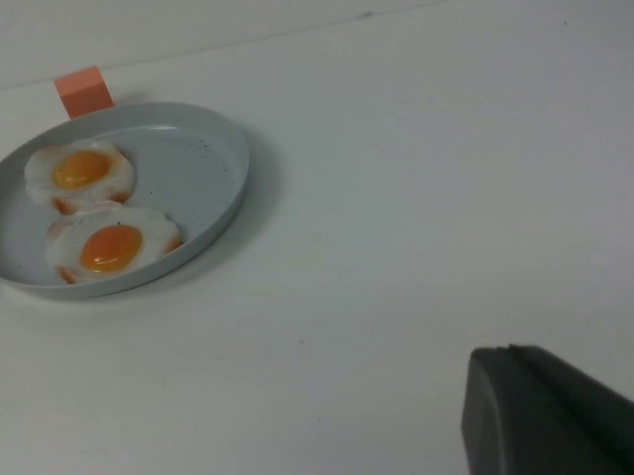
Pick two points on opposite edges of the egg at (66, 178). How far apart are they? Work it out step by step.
True size: about 7.3 cm
Edge pixels: (26, 187), (132, 165)
Apparent size = sqrt((132 - 26)^2 + (187 - 165)^2) = 108 px
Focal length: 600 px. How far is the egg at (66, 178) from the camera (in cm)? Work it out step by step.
Distance = focal length * true size / apparent size = 600 * 7.3 / 108 = 40.6 cm
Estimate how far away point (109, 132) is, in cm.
45.5
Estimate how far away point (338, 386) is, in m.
0.28
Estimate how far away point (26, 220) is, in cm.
39.6
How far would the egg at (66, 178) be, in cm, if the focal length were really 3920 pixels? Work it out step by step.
Distance = focal length * true size / apparent size = 3920 * 7.3 / 108 = 265.0 cm
